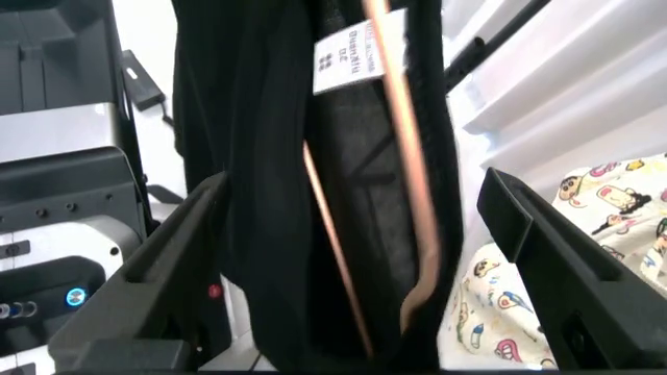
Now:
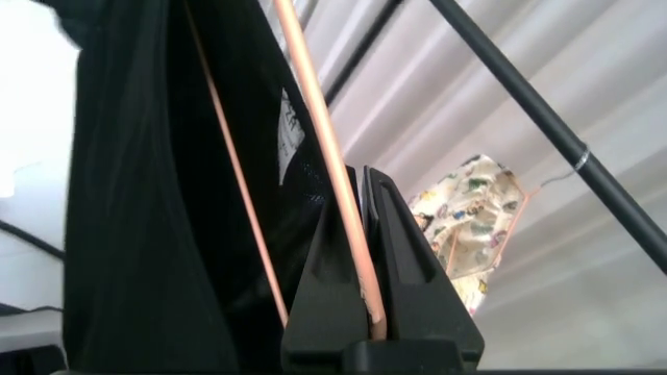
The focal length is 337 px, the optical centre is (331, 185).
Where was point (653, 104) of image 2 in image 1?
out of view
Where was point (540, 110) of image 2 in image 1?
out of view
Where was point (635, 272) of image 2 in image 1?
out of view
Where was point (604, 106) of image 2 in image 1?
out of view
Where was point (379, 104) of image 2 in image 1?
[569, 29]
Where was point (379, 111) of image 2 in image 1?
[566, 39]
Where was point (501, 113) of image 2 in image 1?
out of view
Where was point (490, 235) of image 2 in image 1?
out of view
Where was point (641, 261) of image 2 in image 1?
out of view
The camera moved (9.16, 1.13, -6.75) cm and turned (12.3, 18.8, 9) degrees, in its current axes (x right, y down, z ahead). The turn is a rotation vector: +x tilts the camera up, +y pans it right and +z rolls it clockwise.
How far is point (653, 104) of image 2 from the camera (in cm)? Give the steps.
Match in image 1: out of view, so can't triangulate
Depth by eye ≈ 65.0 cm
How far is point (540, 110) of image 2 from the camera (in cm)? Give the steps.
Match in image 1: out of view, so can't triangulate
Depth by eye ≈ 41.4 cm
